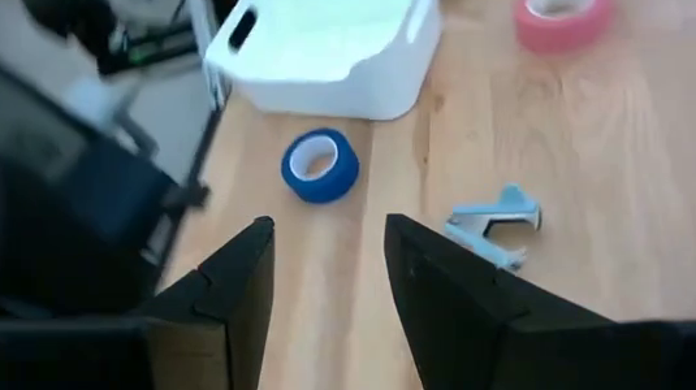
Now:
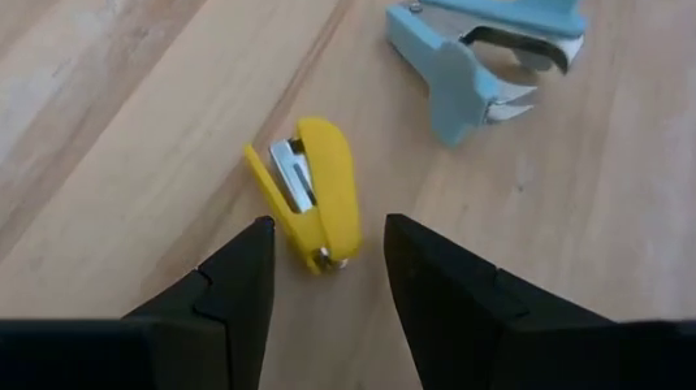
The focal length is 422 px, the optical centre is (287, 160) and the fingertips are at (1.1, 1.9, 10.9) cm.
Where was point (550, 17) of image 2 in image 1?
[518, 206]
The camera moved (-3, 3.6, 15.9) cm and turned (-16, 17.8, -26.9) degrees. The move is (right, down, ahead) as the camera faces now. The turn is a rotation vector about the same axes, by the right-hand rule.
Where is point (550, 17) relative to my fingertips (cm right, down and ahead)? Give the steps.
Same point in image 1: (518, 206)
Lens distortion: small
Corrected for the turn = (518, 206) rotated by (16, -17.8, 26.9) degrees = (356, 152)
Parallax in x = 356 - 550 = -194 px
Pixels from centre = 356 - 287 = 69 px
Depth = (focal length × move right - pixels from centre × move ahead) / parallax = (422 × (-3) - 69 × 15.9) / (-194) = (-1266 - 1097.1) / (-194) = -2363.1 / (-194) = 12.2 cm
Right of the camera = (x - centre x) × depth / focal length = (550 - 287) × 12.2 / 422 = 7.6 cm
Down from the camera = (y - centre y) × depth / focal length = (17 - 160) × 12.2 / 422 = -4.1 cm
From the fingertips = (right, down, depth) - fingertips = (7.6, -4.1, 12.2) - (1.1, 1.9, 10.9) = (6.5, -6.0, 1.3) cm
Between the fingers? no
